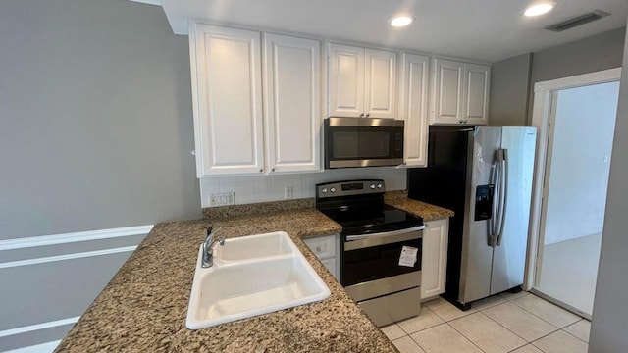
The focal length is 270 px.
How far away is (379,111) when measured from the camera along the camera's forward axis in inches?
92.4

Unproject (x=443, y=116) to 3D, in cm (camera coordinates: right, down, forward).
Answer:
(127, -59, 262)

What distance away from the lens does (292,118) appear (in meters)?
2.09

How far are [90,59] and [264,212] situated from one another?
65.5 inches

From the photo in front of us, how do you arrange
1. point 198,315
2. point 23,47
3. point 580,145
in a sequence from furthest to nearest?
1. point 580,145
2. point 23,47
3. point 198,315

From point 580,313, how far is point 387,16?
3.03 m

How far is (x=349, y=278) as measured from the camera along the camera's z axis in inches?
80.0

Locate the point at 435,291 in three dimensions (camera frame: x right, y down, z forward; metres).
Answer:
(1.13, 1.07, 2.47)

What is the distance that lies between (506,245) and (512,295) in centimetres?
62

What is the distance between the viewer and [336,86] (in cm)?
218

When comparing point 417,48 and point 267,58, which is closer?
point 267,58

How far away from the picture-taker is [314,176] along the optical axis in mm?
2512

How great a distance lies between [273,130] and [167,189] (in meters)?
0.97

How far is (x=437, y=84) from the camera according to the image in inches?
100

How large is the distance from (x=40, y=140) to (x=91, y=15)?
3.03 feet

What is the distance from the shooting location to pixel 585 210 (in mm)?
4086

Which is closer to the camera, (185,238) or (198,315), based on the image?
(198,315)

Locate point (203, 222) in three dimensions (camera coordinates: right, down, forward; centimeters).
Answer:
(-87, 36, 210)

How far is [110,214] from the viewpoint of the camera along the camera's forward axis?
200 cm

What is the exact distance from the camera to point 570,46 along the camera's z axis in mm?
2285

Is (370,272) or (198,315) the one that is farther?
(370,272)

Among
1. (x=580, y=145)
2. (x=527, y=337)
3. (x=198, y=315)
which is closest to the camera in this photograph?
(x=198, y=315)

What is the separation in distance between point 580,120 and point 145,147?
5344 mm
